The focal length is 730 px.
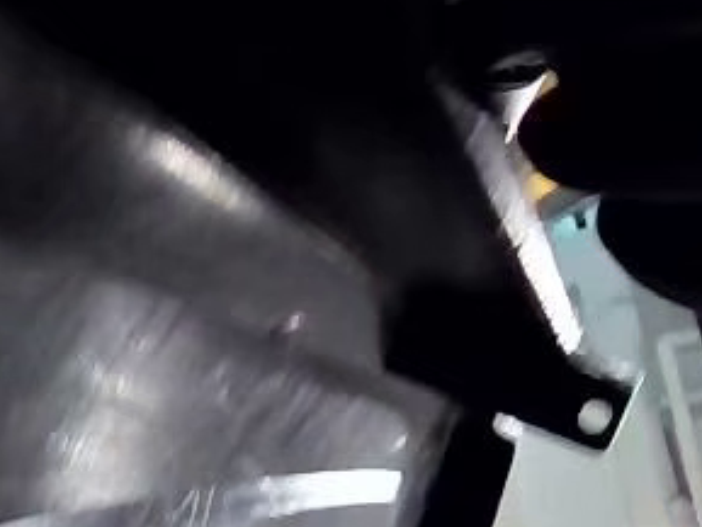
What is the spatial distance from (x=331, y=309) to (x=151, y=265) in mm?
30

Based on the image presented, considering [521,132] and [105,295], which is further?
[105,295]

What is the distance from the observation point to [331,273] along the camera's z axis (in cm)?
11.3

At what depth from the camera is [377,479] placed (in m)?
0.132

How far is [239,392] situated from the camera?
0.417 ft

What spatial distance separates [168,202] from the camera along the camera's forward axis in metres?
0.119

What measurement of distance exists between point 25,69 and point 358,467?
8.1cm

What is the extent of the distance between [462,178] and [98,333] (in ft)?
0.200

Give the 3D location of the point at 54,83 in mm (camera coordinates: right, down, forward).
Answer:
(-41, -24, 105)

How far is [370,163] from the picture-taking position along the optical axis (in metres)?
0.100

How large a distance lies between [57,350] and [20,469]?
19 mm

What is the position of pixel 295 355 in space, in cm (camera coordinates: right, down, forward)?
(-0.9, 1.5, 11.6)

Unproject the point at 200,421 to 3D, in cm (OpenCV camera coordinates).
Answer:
(-2.6, 2.8, 12.6)

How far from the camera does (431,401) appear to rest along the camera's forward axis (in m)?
0.130

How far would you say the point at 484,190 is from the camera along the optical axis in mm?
101

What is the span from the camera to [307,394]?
120mm

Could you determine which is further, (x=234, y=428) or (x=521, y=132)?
(x=234, y=428)

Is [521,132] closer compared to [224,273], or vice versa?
[521,132]

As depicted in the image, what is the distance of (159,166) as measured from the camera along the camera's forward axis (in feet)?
0.387
